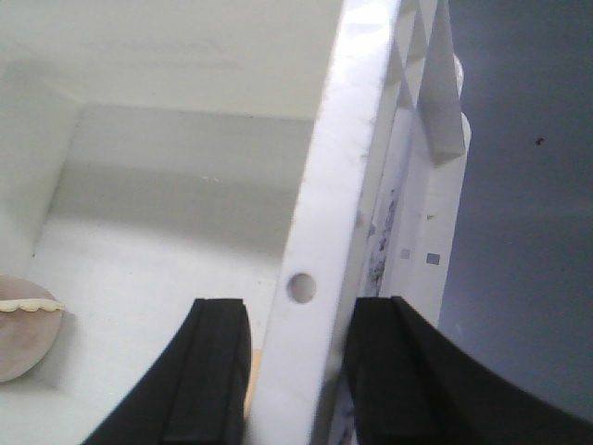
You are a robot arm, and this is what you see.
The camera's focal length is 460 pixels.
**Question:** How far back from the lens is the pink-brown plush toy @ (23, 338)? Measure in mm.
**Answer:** 339 millimetres

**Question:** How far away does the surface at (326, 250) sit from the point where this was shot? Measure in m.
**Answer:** 0.095 metres

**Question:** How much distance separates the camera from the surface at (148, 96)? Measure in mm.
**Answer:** 408 millimetres

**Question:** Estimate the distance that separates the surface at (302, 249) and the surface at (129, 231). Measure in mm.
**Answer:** 338 millimetres

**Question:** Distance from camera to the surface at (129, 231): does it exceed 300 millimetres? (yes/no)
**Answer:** Yes

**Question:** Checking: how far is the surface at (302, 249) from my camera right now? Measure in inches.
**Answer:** 3.8 inches

